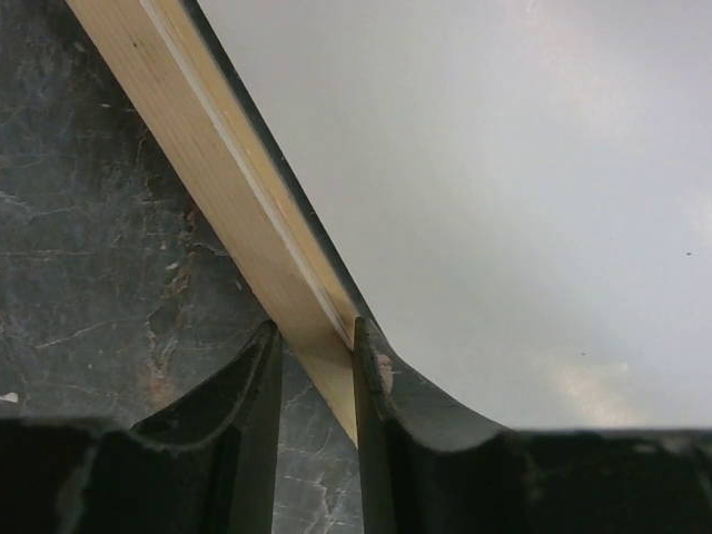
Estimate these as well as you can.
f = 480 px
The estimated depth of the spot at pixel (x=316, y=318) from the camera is 5.9 inches.
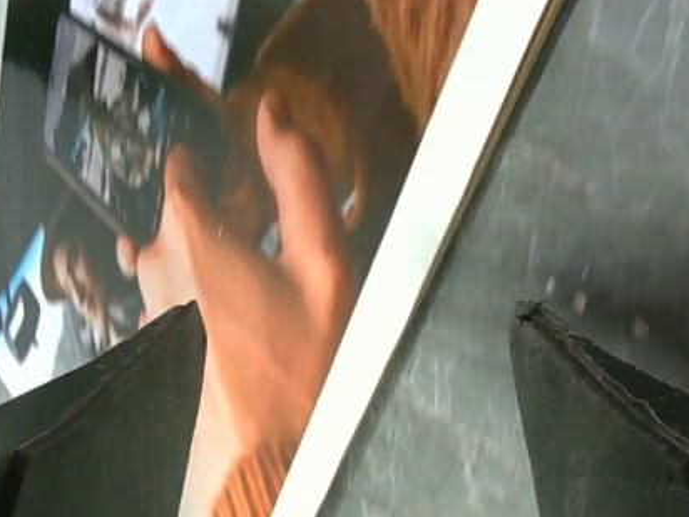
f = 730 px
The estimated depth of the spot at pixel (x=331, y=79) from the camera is 7.5 inches.
